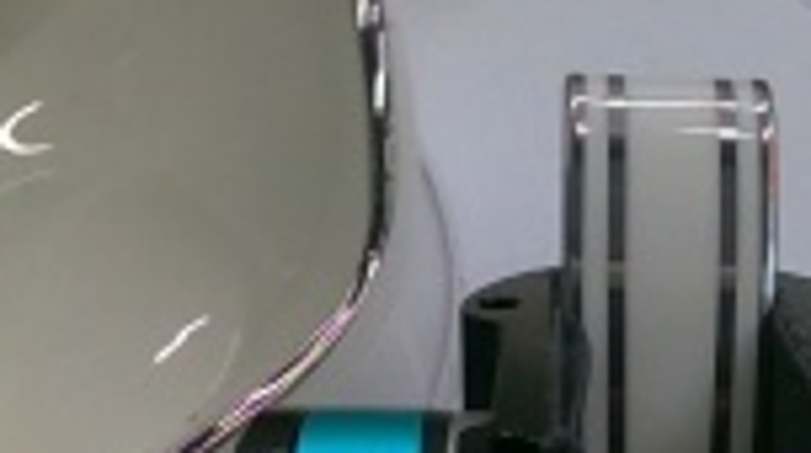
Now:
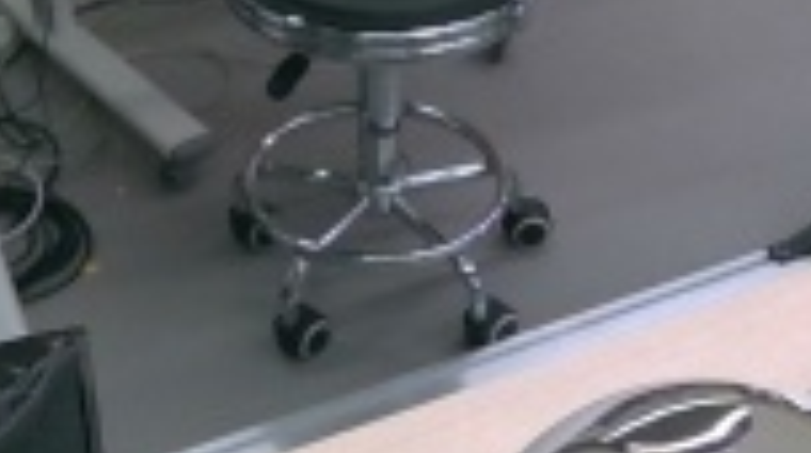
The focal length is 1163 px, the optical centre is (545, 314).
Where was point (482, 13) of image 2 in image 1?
out of view
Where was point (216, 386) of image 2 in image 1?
out of view
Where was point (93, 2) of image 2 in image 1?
out of view
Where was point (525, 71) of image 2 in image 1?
out of view
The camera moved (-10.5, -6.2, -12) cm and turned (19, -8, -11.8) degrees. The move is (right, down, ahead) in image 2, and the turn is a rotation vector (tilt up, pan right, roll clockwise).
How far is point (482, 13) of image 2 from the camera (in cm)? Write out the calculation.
Same point in image 1: out of view, so can't triangulate
Estimated depth ≈ 111.6 cm
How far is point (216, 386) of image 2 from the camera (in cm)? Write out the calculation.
Same point in image 1: out of view, so can't triangulate
Estimated depth ≈ 133.2 cm
